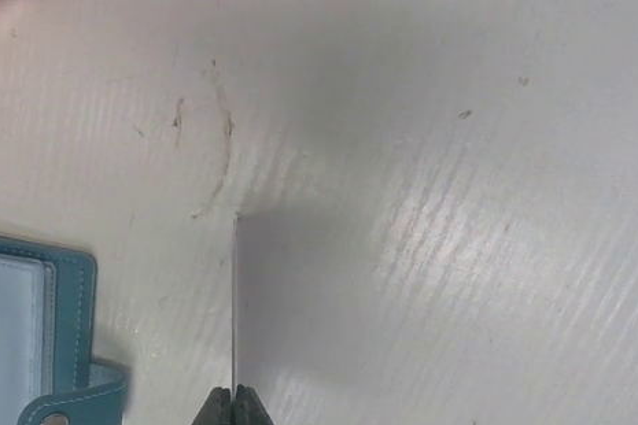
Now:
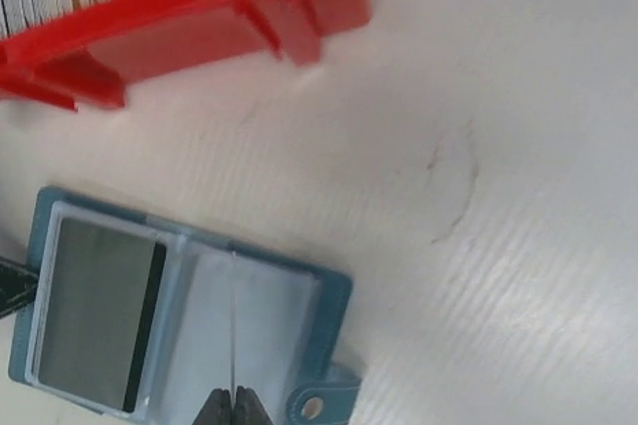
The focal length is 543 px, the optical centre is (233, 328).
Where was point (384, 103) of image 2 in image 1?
[109, 44]
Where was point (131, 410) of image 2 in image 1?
out of view
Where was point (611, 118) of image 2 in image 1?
[371, 52]
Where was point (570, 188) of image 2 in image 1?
[337, 141]
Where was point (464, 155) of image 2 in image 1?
[212, 106]
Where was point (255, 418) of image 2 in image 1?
on the gripper
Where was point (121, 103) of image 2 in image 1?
out of view
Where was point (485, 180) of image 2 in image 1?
[240, 136]
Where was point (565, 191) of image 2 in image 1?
[333, 144]
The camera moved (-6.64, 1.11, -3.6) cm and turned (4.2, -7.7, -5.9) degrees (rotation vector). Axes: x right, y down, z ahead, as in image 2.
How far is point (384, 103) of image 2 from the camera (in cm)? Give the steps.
Match in image 1: (109, 44)
Lens distortion: small
With the camera's turn undone = (109, 44) rotated by (-4.2, 7.7, 5.9) degrees = (213, 90)
Parallax in x = 213 − 384 = -171 px
Pixels from centre = 213 − 233 = -20 px
Depth = (focal length × move right − pixels from centre × move ahead) ÷ parallax = (543 × (-6.64) − (-20) × (-3.6)) ÷ (-171) = (-3605.52 − 72) ÷ (-171) = -3677.52 ÷ (-171) = 21.5 cm
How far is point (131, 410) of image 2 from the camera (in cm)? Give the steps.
Match in image 1: out of view, so can't triangulate
Estimated depth ≈ 26.0 cm
